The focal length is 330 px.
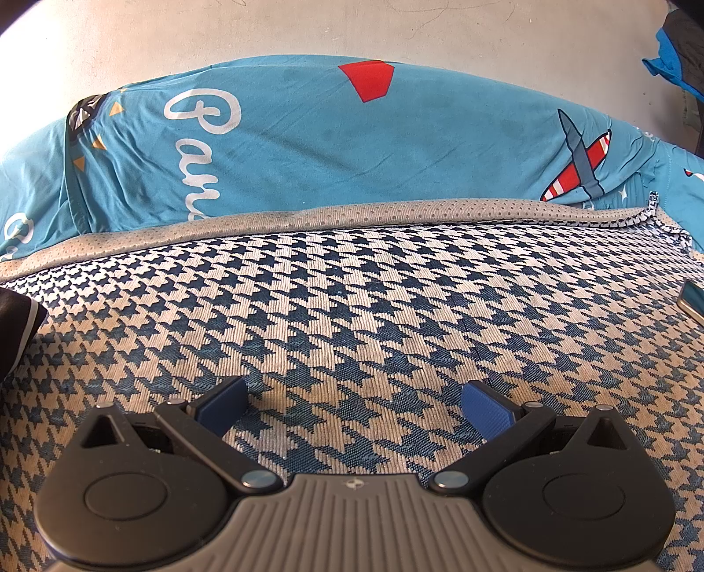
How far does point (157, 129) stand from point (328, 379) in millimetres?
295

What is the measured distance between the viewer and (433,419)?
14.6 cm

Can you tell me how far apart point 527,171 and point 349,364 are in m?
0.330

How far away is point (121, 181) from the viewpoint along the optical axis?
0.854 ft

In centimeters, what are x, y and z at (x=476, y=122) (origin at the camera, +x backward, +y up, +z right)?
(-30.8, 20.3, 13.6)

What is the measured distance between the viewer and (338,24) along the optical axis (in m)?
0.293

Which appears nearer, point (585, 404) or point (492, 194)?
point (585, 404)

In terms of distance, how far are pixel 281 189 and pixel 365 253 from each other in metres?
0.114

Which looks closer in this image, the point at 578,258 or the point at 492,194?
the point at 578,258

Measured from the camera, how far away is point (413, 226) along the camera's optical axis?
0.306 m

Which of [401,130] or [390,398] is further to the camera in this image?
[401,130]

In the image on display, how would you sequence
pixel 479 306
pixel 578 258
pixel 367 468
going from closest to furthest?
pixel 367 468 < pixel 479 306 < pixel 578 258

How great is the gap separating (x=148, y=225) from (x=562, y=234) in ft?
1.452

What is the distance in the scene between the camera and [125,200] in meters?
0.269

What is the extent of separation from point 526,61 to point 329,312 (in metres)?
0.481

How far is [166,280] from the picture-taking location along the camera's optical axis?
223 millimetres

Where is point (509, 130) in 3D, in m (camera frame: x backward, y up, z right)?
(-0.317, 0.205, 0.183)

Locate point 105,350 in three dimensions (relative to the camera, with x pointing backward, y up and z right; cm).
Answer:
(-16.6, -2.9, -15.9)

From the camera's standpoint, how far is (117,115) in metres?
0.236

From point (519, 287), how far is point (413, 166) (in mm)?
168

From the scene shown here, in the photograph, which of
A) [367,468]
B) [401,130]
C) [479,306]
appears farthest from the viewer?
[401,130]

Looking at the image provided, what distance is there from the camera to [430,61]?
333 millimetres

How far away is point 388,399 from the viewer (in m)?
0.155
